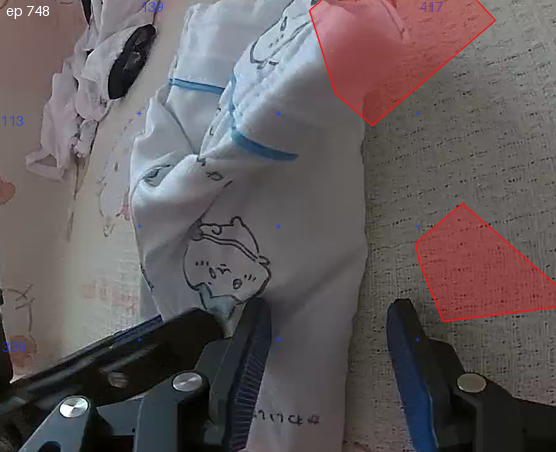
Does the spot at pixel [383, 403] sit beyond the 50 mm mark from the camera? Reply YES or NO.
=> YES
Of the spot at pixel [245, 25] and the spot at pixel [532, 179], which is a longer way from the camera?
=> the spot at pixel [245, 25]
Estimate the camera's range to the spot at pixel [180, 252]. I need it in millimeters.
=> about 132 mm
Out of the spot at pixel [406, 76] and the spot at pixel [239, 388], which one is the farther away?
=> the spot at pixel [406, 76]
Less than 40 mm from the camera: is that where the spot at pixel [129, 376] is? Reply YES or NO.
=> NO
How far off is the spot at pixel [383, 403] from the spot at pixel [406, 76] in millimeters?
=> about 120 mm
